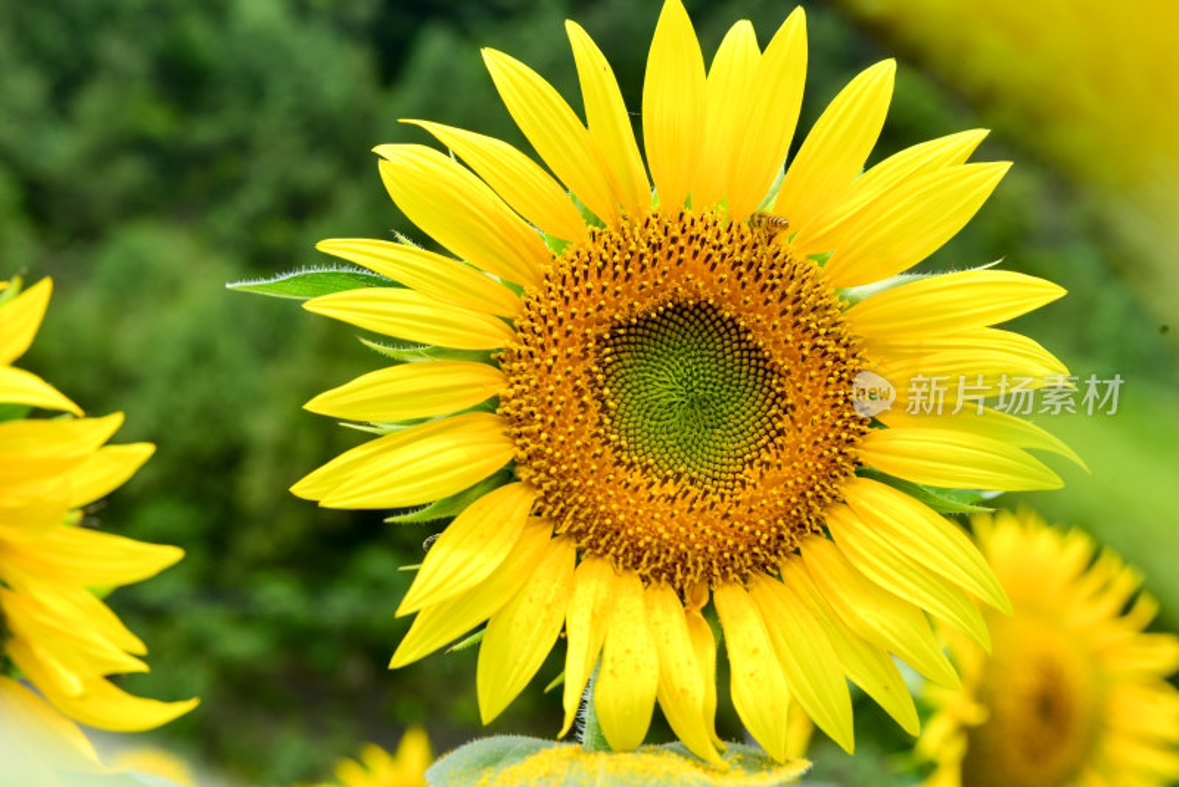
Guess how far the pollen covered disk florets near column 683, row 398 is from the lens. Measure in meters. Digits only.
0.488
Guess how far the yellow sunflower petal near column 951, row 302 is from the lens. Measure in meters. Digits only.
0.465
Guess how far the green sepal near column 314, row 283 is from the lens. Measure in meters. Digits only.
0.438
Guess how far point column 803, row 544 is from the lens. Measure in meters. Digits only.
0.482
Guess how far point column 733, row 627 is from the lens. Measure in meters. Digits only.
0.465
Guess how far point column 914, row 445 is from the lens. Measure in meters. Digits only.
0.470
Let me know the depth of point column 576, row 317. Measure in meters. Digits only.
0.468
how far is it the green sepal near column 314, row 283 to the yellow sunflower petal near column 951, row 302
Measure in meters. Digits only.
0.181
